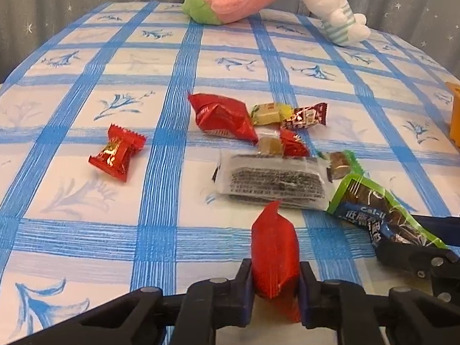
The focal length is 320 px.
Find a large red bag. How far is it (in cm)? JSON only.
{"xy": [225, 116], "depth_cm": 25.2}
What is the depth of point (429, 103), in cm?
43.0
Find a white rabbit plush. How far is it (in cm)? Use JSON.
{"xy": [337, 8], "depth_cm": 47.0}
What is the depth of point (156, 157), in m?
0.235
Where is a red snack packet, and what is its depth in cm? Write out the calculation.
Pixel: (274, 251)
Opposite edges: (251, 262), (299, 261)
Apparent span = sqrt((299 - 251)^2 + (262 - 261)^2) = 48 px
Actual span: about 2.0 cm
Distance from the camera = focal length * actual span / apparent span = 320 * 2.0 / 48 = 13.3 cm
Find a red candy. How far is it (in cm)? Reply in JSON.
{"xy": [117, 152], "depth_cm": 20.6}
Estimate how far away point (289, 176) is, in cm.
21.9
